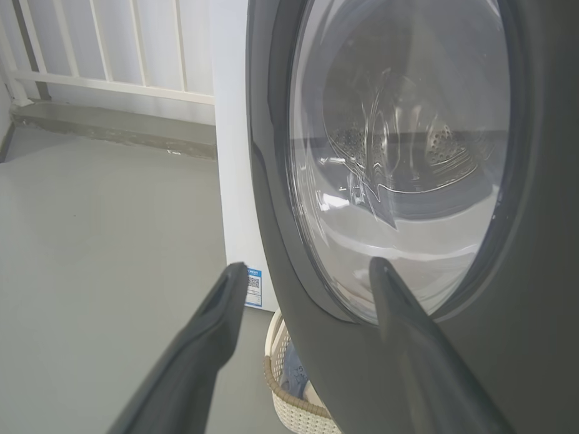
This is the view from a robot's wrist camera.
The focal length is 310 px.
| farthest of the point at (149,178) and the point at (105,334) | The point at (149,178). |
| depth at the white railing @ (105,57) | 1.282 m. |
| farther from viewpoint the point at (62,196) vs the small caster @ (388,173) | No small caster in view. |
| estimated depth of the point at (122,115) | 1.469 m. |
